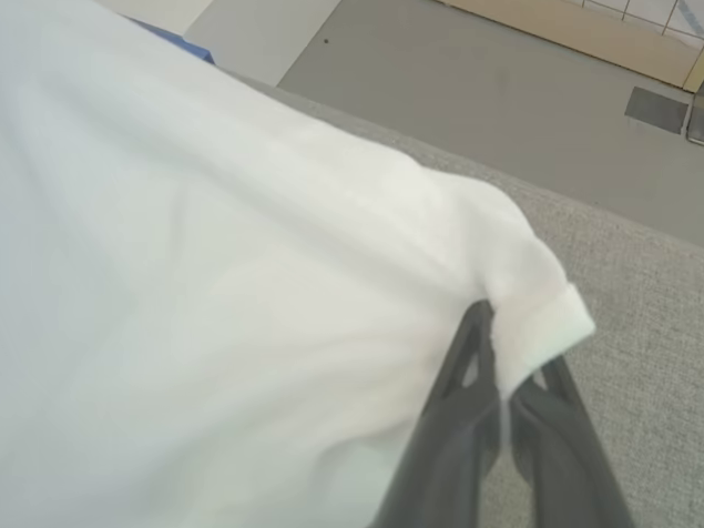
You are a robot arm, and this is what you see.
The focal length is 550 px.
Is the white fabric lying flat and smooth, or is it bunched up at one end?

It is gathered to a bunched point at one end, with loose folds spreading out from there.

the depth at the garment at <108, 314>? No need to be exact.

Close to 18 cm.

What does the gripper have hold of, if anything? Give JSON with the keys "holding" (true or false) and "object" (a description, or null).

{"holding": true, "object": "white cloth"}

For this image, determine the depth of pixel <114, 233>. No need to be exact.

It's 19 cm away.

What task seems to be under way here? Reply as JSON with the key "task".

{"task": "handling a piece of white cloth, perhaps to fold it or move it"}

